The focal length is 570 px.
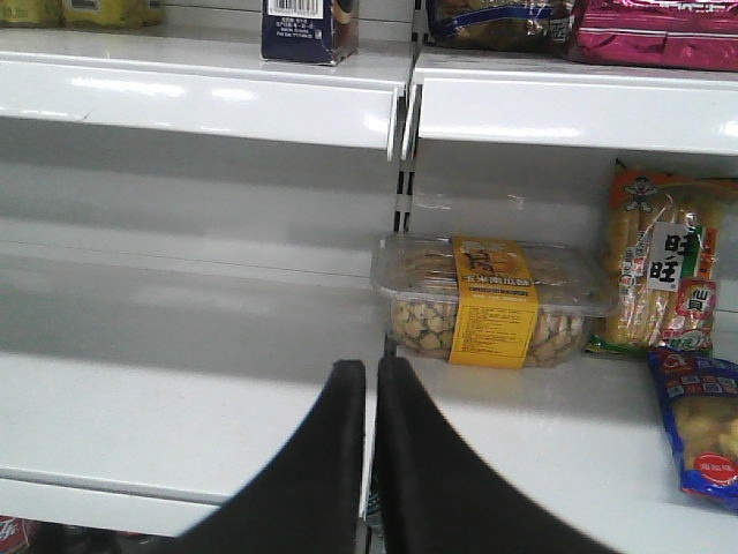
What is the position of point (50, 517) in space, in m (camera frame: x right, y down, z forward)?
(-0.235, 0.191, 0.426)

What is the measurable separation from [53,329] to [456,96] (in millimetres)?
532

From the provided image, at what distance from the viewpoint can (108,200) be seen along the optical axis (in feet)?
2.338

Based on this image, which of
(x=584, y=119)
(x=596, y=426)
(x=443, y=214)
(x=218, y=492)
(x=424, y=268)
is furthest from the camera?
(x=443, y=214)

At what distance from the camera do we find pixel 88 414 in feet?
1.621

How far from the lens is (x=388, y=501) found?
9.2 cm

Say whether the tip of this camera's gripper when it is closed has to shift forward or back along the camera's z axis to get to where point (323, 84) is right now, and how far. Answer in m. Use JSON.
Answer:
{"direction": "forward", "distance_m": 0.166}

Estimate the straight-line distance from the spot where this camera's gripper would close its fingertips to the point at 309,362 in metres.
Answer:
0.466

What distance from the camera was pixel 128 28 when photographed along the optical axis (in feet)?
1.688

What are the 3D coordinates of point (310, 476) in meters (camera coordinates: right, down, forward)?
(-0.007, 0.028, 0.074)

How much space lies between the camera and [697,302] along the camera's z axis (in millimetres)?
589

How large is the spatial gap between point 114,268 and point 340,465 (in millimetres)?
739

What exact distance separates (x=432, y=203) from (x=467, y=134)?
39.7 centimetres

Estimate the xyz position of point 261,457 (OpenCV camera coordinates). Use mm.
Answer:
(-85, 158, 457)

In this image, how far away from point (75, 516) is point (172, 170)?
397 millimetres

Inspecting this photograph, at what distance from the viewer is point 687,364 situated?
549mm

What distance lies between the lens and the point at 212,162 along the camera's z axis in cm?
67.7

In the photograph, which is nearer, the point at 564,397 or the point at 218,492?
the point at 218,492

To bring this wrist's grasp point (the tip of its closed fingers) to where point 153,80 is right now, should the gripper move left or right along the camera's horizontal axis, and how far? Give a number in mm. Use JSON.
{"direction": "left", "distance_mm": 108}

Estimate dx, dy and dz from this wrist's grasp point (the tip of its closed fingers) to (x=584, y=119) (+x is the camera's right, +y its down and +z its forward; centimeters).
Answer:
(10.0, -9.5, 14.5)

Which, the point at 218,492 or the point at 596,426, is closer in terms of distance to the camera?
the point at 218,492

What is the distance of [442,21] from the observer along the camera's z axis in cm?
50.0

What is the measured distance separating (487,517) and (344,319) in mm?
598

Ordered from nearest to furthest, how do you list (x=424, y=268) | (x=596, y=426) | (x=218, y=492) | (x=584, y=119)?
(x=584, y=119) < (x=218, y=492) < (x=596, y=426) < (x=424, y=268)

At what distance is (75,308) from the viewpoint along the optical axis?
0.651m

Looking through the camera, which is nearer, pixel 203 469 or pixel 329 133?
pixel 329 133

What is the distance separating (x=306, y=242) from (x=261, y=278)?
7.9cm
